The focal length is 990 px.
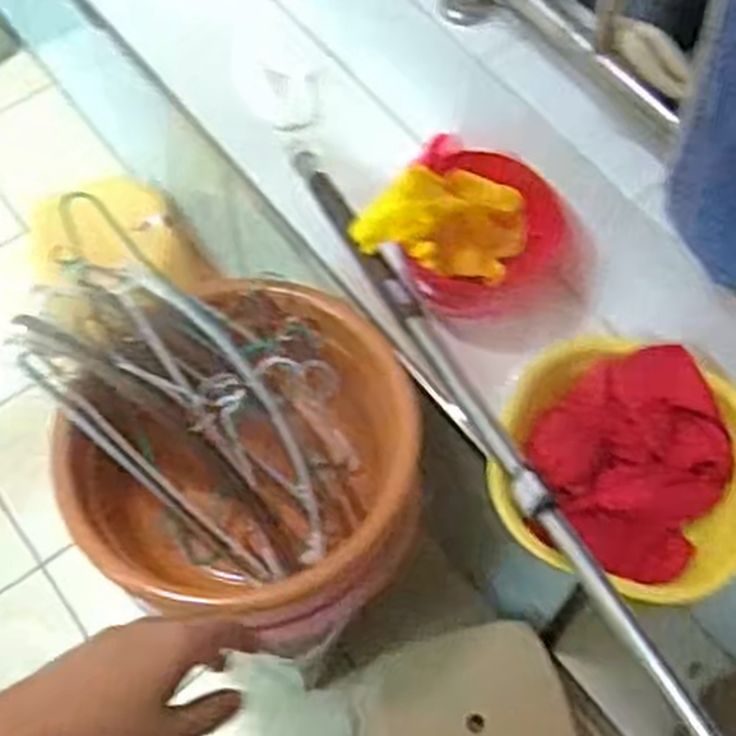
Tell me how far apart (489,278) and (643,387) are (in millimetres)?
282

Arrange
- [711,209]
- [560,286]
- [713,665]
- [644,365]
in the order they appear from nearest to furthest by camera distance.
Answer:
[711,209]
[644,365]
[560,286]
[713,665]

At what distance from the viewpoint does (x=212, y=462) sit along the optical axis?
3.567 feet

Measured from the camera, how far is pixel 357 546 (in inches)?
40.87

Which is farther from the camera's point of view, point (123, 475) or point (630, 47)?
point (123, 475)

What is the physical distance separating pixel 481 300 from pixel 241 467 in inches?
15.45

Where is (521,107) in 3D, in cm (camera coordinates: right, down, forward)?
(17.5, -29.7, 112.6)

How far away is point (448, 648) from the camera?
1.205 metres

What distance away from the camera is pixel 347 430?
45.41 inches

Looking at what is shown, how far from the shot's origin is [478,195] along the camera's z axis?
1.147 meters

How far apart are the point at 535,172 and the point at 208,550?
0.580 m

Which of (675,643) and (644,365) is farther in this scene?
(675,643)

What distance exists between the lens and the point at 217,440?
1.072 meters

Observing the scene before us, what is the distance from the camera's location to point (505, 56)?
1107 millimetres

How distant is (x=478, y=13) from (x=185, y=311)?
0.473m

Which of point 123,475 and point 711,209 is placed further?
point 123,475

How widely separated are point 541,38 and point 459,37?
0.108 m

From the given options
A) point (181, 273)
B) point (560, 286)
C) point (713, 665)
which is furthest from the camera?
point (181, 273)

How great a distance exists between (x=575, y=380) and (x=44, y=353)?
0.561 metres

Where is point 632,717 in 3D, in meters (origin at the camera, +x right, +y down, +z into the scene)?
(0.371, 0.490, 1.376)

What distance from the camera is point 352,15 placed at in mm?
1291

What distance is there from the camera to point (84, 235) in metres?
1.065

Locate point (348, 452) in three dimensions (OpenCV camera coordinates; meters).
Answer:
(-0.022, 0.100, 1.182)
